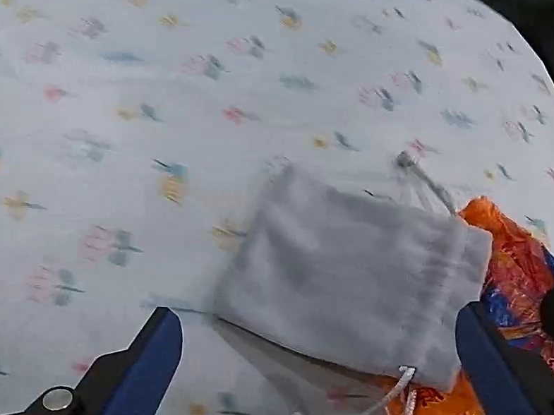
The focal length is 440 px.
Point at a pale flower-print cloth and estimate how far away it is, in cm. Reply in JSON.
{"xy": [5, 151], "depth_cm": 17.0}
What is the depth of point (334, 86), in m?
0.236
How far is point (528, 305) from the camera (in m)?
0.142
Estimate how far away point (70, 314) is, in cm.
14.6
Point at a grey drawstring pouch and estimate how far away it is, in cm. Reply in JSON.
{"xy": [358, 281], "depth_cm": 15.8}
